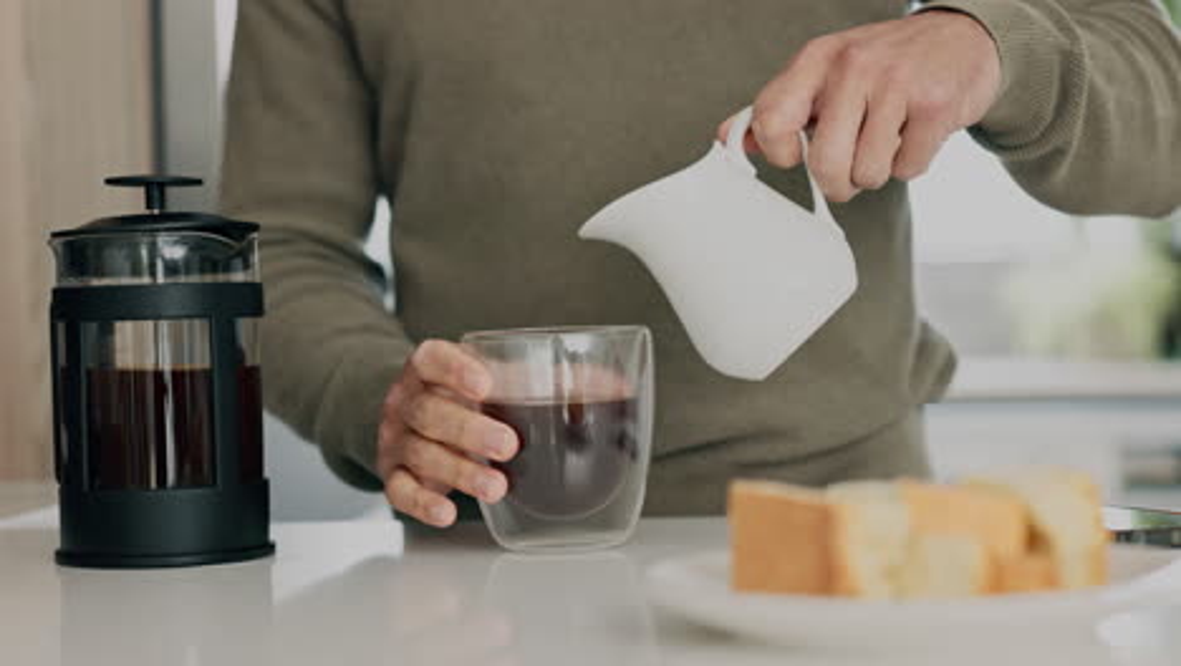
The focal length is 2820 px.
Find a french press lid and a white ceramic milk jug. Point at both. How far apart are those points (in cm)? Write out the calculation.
French press lid: pixel (157, 243), depth ~ 147.1 cm
White ceramic milk jug: pixel (735, 258), depth ~ 139.2 cm
Offset across the image ~ 29.8 cm
Depth offset = 147.1 - 139.2 = 7.9 cm
Total distance = sqrt(offset across the image**2 + depth offset**2) = sqrt(29.8**2 + 7.9**2) = 30.8 cm
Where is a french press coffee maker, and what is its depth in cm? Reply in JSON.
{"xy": [157, 389], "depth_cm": 146.2}
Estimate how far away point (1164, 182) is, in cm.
174.3
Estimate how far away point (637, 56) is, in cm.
176.9
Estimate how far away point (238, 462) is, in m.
1.477
